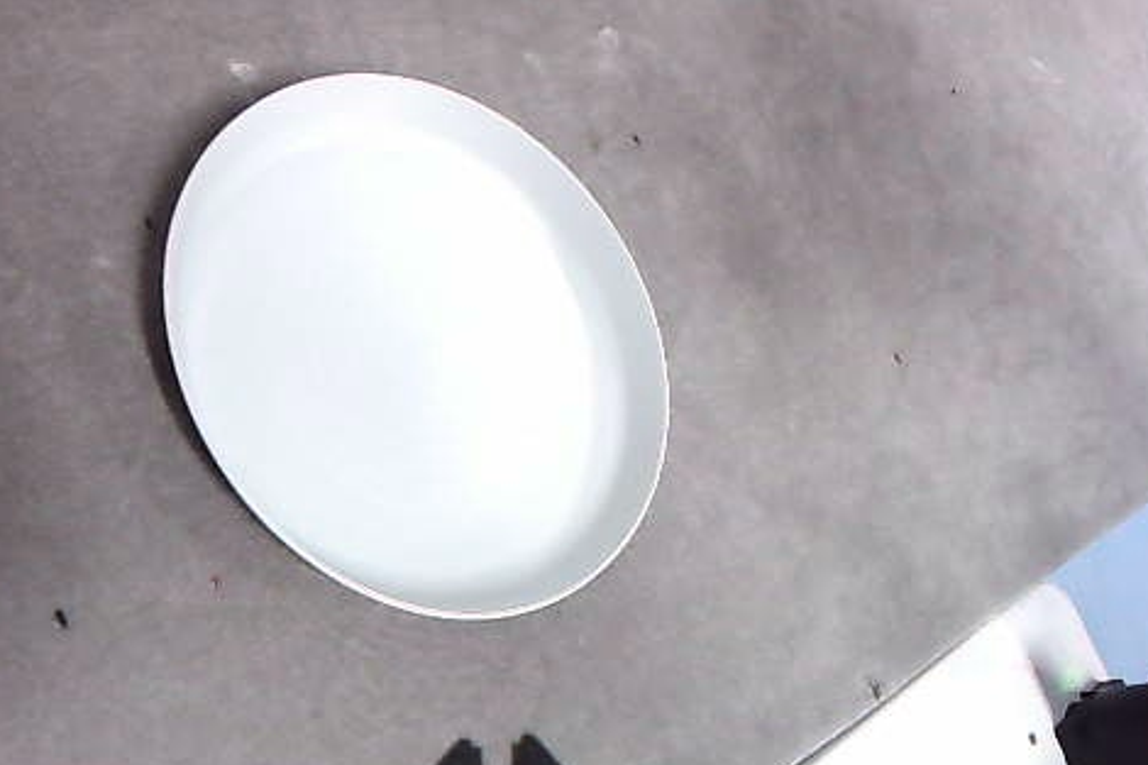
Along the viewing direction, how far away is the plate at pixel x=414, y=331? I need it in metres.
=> 0.373 metres.
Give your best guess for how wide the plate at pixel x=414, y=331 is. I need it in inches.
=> 7.3 inches.
